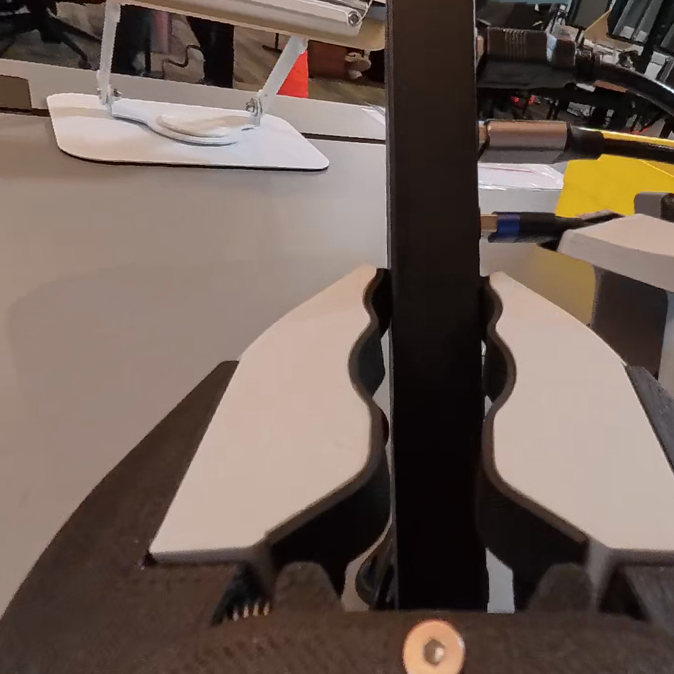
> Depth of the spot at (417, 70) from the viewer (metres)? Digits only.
0.115
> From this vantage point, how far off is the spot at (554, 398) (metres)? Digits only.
0.081
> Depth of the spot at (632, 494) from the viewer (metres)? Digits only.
0.065
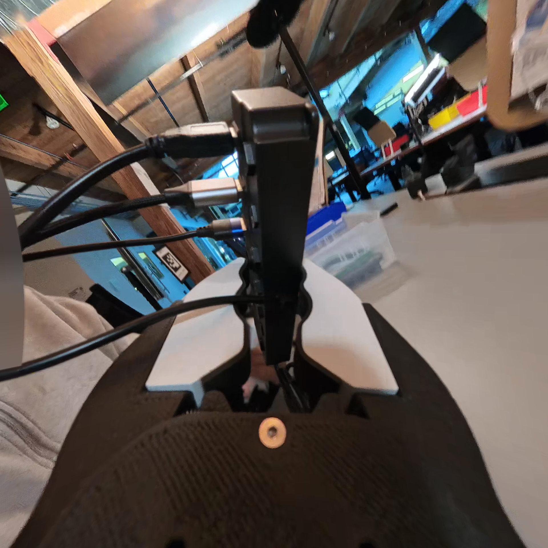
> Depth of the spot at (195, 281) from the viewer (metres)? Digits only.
1.985
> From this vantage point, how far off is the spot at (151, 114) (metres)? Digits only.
3.965
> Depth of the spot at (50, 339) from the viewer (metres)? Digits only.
0.281
